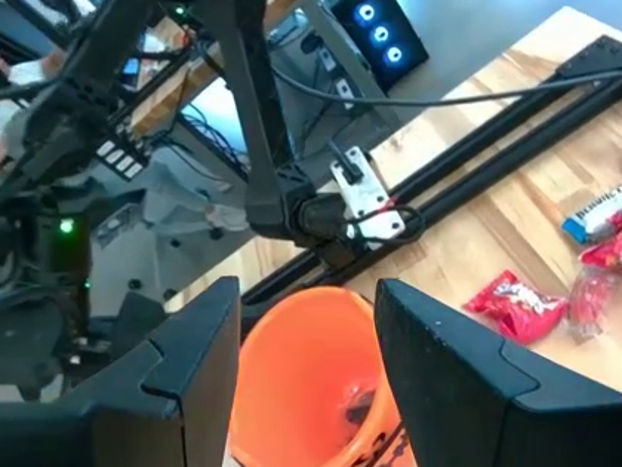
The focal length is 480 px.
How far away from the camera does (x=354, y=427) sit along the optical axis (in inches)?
19.37

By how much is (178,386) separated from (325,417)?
0.473 m

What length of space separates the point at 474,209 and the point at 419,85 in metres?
1.720

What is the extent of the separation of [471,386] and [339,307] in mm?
373

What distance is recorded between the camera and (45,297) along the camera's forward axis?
357mm

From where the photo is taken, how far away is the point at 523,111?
57.6 cm

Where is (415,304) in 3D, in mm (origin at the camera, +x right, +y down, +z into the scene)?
(19, 13, 92)

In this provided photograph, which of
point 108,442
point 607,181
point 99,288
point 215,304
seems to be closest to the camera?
point 108,442

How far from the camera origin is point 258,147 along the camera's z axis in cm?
51.7

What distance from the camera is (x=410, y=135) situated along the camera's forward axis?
0.695 meters

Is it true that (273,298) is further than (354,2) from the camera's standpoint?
No

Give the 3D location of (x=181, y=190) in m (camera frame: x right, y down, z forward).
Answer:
(-0.654, -0.217, 2.381)

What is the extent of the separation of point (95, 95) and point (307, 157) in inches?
71.36

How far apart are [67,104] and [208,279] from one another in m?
0.487

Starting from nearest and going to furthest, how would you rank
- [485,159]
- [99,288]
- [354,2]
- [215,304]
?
[215,304] < [485,159] < [354,2] < [99,288]

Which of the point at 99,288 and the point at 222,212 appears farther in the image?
the point at 99,288

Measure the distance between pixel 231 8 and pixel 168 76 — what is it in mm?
1206

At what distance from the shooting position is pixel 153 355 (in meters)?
0.068

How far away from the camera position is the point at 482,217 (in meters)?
0.552

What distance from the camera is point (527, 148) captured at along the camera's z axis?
548 mm

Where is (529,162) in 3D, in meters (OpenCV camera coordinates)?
(0.242, -0.080, 0.553)

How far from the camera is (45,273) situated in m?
0.355

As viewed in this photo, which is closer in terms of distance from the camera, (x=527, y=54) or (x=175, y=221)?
(x=527, y=54)
